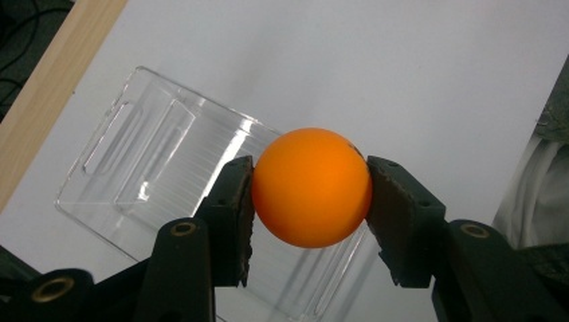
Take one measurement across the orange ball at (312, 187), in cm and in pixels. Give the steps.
Actual size ≈ 3.4 cm
Opposite edges: (252, 187), (371, 187)
Apparent size = 371 - 252 = 119 px
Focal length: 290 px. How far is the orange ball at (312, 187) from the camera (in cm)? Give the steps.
Depth = focal length · actual size / apparent size = 290 · 3.4 / 119 = 8.3 cm
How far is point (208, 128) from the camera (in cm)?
34.6
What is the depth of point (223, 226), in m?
0.07
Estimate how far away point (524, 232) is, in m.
0.35
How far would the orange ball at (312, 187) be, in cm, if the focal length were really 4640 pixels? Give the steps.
Depth = focal length · actual size / apparent size = 4640 · 3.4 / 119 = 132.6 cm
